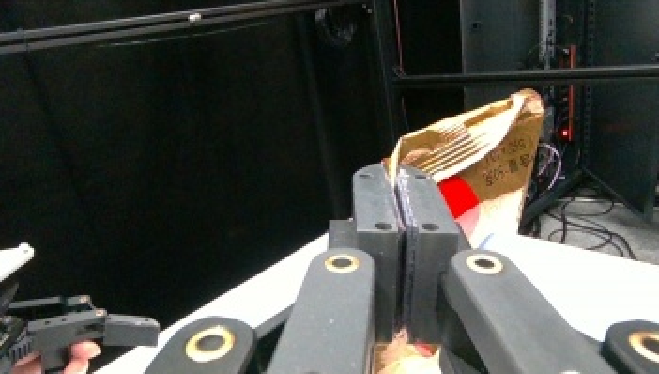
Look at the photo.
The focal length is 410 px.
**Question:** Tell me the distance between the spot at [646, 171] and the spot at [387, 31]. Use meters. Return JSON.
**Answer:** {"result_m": 1.07}

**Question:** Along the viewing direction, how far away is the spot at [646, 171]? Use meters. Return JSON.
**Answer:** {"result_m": 1.40}

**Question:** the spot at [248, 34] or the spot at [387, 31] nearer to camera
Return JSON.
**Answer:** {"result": "spot at [248, 34]"}

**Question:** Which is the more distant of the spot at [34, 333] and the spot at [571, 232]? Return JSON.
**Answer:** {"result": "spot at [571, 232]"}

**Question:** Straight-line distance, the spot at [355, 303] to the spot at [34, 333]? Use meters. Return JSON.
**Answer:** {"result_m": 0.32}

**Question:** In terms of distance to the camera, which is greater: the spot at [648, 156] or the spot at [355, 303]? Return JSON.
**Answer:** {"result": "spot at [648, 156]"}

